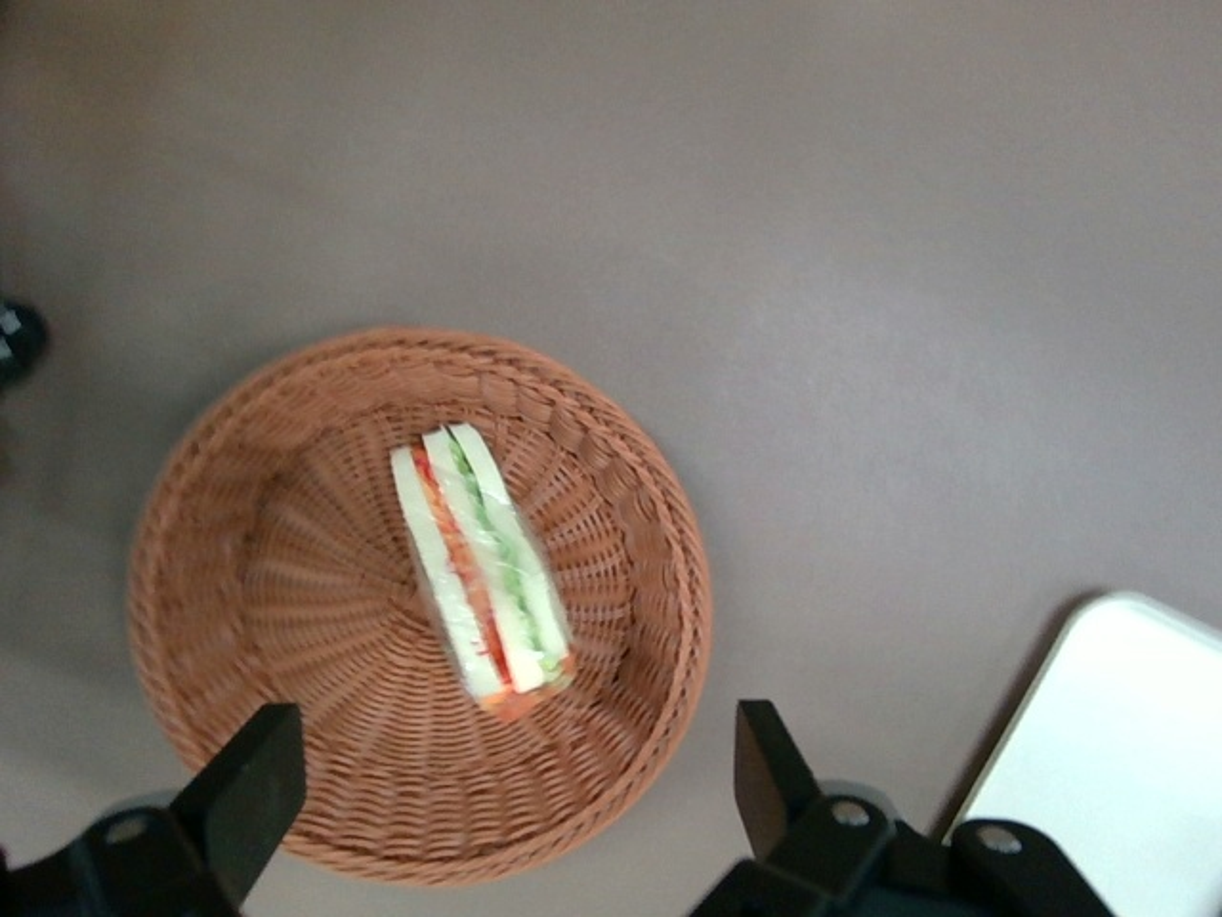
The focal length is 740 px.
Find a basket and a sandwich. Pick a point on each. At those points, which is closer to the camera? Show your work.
Basket: at (251, 495), depth ≈ 39.6 cm
Sandwich: at (480, 562), depth ≈ 32.9 cm
Compare the depths: 32.9 < 39.6
Closer to the camera: sandwich
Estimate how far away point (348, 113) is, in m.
0.39
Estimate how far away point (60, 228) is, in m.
0.40
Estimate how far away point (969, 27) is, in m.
0.40
